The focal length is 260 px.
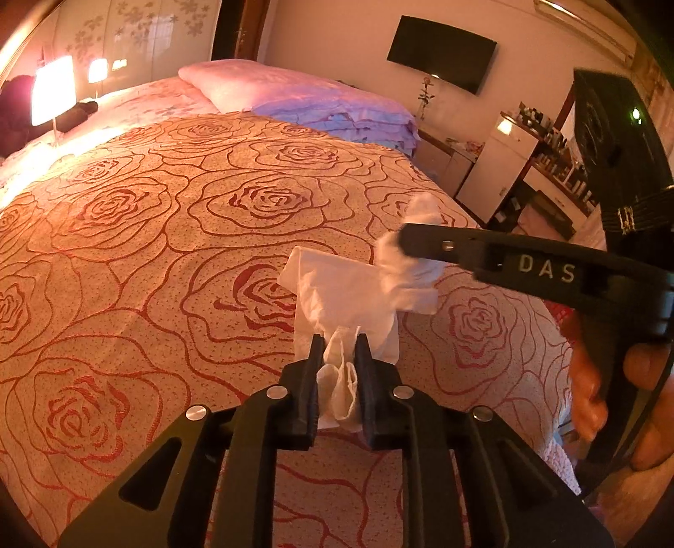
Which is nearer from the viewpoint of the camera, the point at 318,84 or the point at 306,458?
the point at 306,458

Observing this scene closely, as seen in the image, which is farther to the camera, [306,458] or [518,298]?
[518,298]

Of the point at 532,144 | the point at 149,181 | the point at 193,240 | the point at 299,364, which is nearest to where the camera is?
the point at 299,364

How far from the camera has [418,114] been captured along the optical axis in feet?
5.600

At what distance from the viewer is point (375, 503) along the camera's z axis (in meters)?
0.086

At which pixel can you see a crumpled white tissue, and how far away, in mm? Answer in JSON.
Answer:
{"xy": [346, 295], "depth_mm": 139}

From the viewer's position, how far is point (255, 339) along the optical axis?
126 mm

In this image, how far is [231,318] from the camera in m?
0.129

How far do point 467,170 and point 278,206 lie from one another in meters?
1.620

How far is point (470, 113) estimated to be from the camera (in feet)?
4.912

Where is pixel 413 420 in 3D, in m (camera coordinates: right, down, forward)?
(0.021, 0.039, 0.063)

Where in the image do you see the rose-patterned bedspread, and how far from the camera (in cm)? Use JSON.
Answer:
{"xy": [168, 252], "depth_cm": 14.3}

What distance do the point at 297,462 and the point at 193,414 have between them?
5.6 centimetres

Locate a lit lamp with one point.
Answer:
[52, 90]

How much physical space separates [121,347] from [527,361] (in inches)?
11.11

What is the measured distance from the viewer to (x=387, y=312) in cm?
14.2

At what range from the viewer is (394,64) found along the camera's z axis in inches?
67.72

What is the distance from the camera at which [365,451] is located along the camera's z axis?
103 mm

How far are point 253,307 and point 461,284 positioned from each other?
16.5 centimetres

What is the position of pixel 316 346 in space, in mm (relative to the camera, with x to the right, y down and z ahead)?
(-8, 27, 104)
